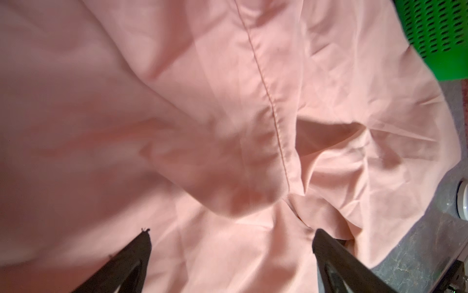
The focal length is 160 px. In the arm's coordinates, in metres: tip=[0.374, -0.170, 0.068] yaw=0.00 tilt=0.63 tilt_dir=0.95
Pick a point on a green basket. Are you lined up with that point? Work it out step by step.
Green basket: at (424, 16)
Where the gripper would land if it went straight down: (205, 208)
Offset right in the picture ≈ 0.307 m
Offset up in the picture ≈ 0.226 m
Picture right, in the arm's axes = (cos(yaw), sin(yaw)) = (cos(0.00), sin(0.00)) = (1.000, 0.000)
Picture up, in the arm's axes = (-sin(yaw), cos(yaw)) = (0.000, 1.000)
Move = offset right × picture right + offset up × picture up = 0.307 × (1.000, 0.000) + 0.226 × (0.000, 1.000) = (0.307, 0.226) m
Goal = tip + move = (0.374, -0.170) + (0.307, 0.226) = (0.681, 0.056) m
Length of the move = √(0.307² + 0.226²) = 0.381 m
Lined up (within 0.02 m)? 0.381 ≥ 0.02, so no
